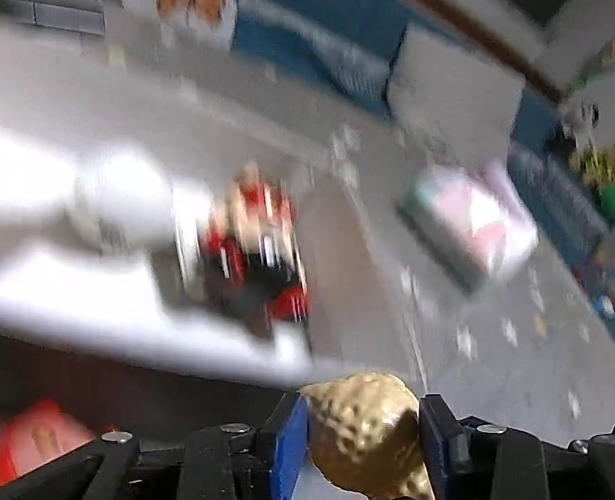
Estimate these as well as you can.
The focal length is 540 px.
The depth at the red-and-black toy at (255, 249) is 27.9 centimeters.
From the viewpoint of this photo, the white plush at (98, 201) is 25.2 centimeters away.
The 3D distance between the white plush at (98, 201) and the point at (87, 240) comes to 3.7 centimeters.
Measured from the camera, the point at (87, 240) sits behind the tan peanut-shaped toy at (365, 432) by 13.8 centimeters.
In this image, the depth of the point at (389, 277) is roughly 29.6 centimeters.
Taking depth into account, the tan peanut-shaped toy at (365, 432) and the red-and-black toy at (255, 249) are 15.3 centimeters apart.
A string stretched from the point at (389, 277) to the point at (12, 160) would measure 23.5 centimeters.
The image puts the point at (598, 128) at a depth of 237.9 centimeters.
